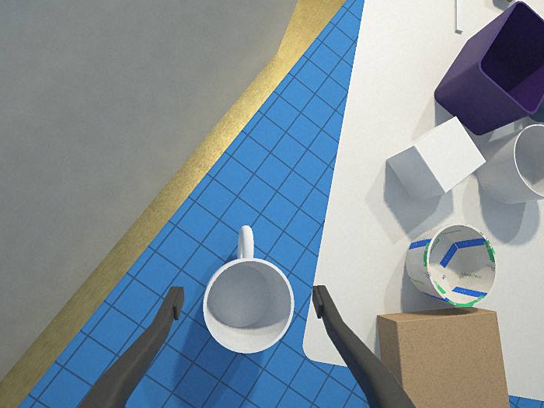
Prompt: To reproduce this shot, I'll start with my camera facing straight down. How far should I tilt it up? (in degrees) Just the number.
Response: 16

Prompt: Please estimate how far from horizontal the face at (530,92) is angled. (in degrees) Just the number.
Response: 90

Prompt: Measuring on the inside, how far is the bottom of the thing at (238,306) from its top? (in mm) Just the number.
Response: 58

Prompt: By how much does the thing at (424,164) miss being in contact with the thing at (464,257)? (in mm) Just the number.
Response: 33

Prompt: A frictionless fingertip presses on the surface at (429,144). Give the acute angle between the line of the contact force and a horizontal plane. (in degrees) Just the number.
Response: 90

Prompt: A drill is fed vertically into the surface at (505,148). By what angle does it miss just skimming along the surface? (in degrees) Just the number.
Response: 1

